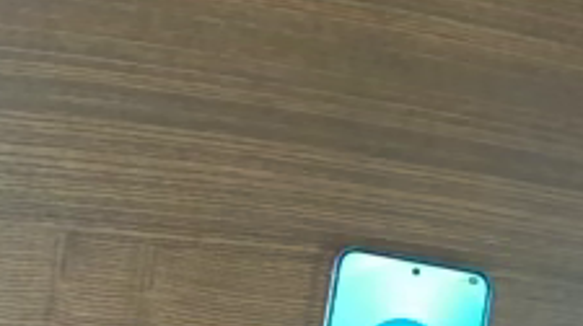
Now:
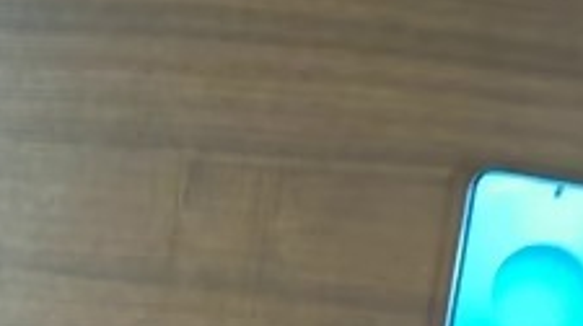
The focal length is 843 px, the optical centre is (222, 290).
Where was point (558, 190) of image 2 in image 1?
[416, 268]
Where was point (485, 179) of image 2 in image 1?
[350, 257]
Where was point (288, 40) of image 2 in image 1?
[166, 119]
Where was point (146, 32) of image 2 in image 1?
[27, 106]
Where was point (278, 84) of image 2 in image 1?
[155, 160]
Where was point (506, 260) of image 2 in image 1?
out of view
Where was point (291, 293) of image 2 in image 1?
out of view
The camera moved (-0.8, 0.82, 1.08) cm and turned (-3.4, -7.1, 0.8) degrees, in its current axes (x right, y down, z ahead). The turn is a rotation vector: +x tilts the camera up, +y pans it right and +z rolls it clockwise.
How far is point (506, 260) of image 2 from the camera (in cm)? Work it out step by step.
In image 1: out of view, so can't triangulate
Depth ≈ 33.3 cm
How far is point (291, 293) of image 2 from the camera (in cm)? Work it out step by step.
In image 1: out of view, so can't triangulate
Depth ≈ 33.8 cm
